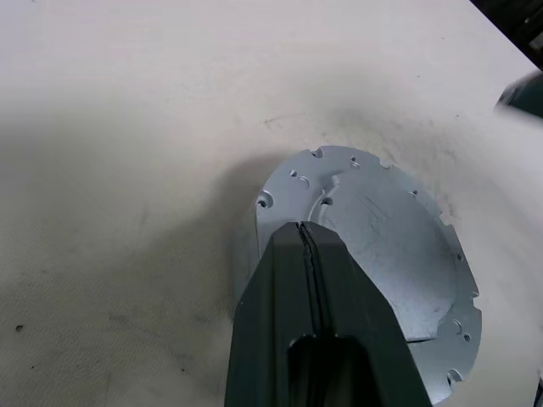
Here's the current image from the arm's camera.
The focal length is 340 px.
depth from camera for the point at (92, 233)
Roughly is fine. 0.11 meters
Estimate the distance from the camera to the point at (255, 131). Roughly is fine. 0.17 meters
I'd like the distance from the camera to the point at (137, 261). Roughly is fine. 0.11 meters
Between the point at (300, 146) and the point at (134, 396), what's the distance? Roughly is fine. 0.13 meters
From the camera's point of view, which is nearer: the point at (300, 146) or the point at (19, 231)? The point at (19, 231)
What is the distance between the camera and the point at (134, 396)? Roughly is fine. 0.10 meters
Q: distance between the point at (325, 243) and the point at (255, 131)? Roughly is fine. 0.10 meters
I'd like to know the distance between the point at (92, 233) and the point at (137, 261). Roughly is fine. 0.02 meters
